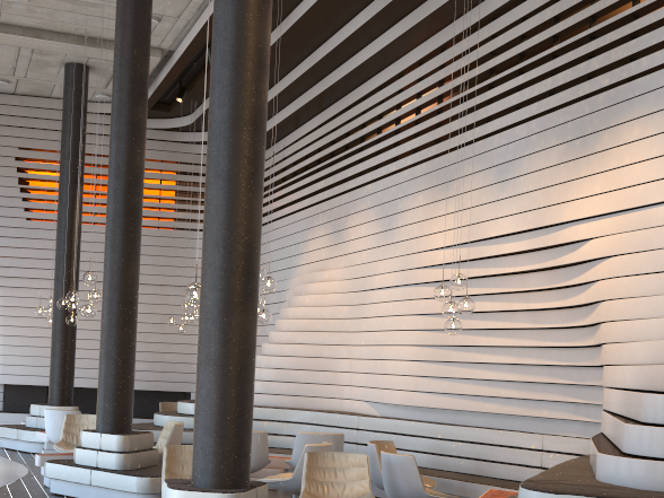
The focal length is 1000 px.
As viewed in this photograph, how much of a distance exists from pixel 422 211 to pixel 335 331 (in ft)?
8.62

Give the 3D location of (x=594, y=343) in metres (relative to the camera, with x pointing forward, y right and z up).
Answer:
(8.75, 2.32, -0.84)

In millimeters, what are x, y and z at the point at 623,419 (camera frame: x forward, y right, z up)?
(6391, 1898, -1106)

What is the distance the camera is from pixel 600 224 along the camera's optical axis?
8.46 m

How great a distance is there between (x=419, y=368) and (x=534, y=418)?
1.71 meters

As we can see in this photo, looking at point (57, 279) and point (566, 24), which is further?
point (57, 279)

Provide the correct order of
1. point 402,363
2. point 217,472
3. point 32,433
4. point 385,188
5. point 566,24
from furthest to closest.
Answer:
point 32,433 > point 385,188 > point 402,363 > point 566,24 > point 217,472

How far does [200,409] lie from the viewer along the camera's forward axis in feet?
20.3

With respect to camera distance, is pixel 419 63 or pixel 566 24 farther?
pixel 419 63

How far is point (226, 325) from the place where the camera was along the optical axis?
620cm

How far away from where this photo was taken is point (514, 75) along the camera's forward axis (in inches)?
403

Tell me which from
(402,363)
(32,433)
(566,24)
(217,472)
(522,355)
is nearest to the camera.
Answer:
(217,472)

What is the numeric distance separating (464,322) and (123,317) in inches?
144

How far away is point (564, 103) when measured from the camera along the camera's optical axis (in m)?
9.16

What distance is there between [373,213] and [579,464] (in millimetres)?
6723

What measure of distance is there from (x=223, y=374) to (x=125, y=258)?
454cm

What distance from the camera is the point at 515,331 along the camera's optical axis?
1023cm

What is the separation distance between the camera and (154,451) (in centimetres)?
1044

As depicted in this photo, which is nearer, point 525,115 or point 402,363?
point 525,115

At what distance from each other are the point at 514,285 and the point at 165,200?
11651 mm

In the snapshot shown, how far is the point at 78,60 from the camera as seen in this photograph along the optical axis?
51.3 ft

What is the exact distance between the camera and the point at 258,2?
6.47 meters

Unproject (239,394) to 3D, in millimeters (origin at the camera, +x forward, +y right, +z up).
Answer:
(6180, -577, -911)
